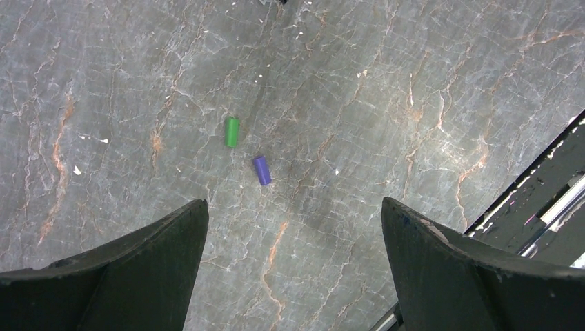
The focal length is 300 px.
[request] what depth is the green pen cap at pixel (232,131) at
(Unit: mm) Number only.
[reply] 314
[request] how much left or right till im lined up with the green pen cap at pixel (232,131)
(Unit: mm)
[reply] left by 65
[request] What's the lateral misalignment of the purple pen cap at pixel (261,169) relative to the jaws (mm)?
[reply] left by 35
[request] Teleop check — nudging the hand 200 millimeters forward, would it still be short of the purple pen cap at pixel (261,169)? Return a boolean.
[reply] false
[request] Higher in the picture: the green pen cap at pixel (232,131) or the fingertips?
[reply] the green pen cap at pixel (232,131)
